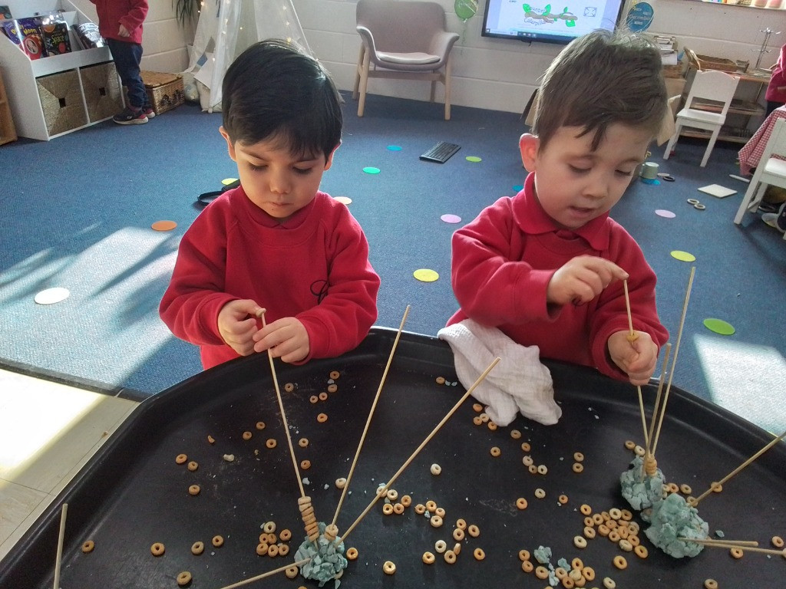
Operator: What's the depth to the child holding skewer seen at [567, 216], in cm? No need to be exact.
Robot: 103 cm
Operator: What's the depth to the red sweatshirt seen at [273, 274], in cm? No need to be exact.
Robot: 114 cm
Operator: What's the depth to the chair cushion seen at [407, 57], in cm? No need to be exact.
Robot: 414 cm
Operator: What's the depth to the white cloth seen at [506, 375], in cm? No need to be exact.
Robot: 98 cm
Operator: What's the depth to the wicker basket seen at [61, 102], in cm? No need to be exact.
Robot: 333 cm
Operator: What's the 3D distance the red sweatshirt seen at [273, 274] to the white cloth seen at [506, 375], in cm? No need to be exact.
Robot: 41 cm
